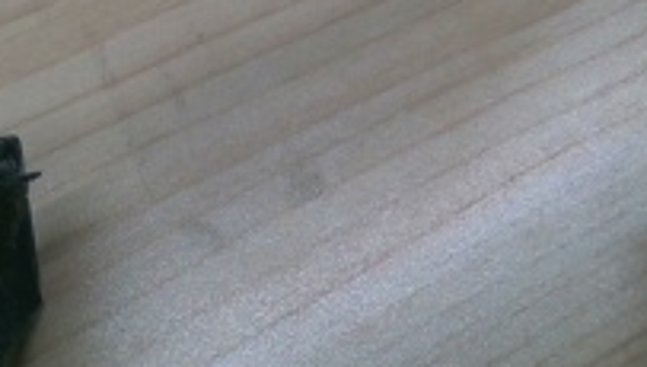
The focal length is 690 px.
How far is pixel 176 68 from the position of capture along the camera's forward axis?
11.1cm

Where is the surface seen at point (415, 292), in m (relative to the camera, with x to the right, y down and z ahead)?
(0.013, 0.015, 0.099)

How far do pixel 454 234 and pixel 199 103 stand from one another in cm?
4.4

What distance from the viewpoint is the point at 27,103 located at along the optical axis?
0.11 meters

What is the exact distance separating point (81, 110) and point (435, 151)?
0.06 meters

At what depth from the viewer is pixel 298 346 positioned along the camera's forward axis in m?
0.10

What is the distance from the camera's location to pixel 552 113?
0.360ft

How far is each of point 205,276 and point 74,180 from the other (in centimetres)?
2.5

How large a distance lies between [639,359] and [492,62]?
0.05m

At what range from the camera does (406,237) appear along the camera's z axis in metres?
0.10

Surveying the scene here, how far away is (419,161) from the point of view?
0.11 meters

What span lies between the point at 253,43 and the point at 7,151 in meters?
0.05

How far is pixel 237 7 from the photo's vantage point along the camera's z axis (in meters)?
0.12

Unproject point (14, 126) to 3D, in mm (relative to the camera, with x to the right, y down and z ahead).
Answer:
(-49, -9, 106)

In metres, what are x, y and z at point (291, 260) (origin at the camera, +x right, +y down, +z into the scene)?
(-0.005, 0.011, 0.100)

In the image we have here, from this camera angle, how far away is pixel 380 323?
0.318 ft

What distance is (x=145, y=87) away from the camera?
0.359 feet

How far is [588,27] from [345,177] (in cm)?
5.0
